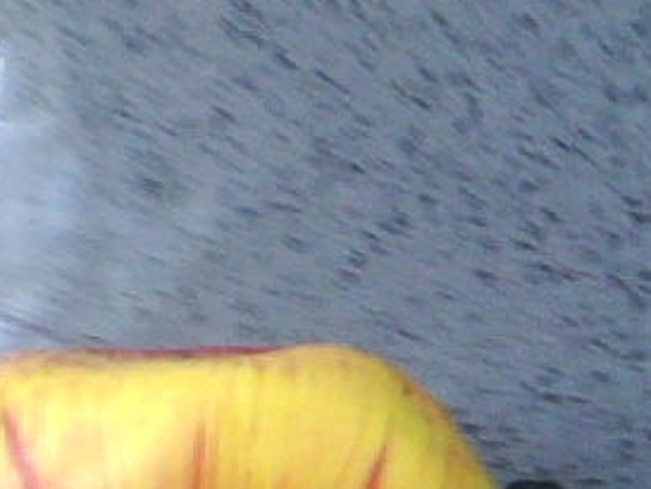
I'd like the distance from the camera to point [304, 392]. In cm, please. 10.0
What's farther from the viewpoint: point [313, 234] or point [134, 416]? point [313, 234]
What is the distance between the camera and point [585, 366]? In cm, please. 23.6
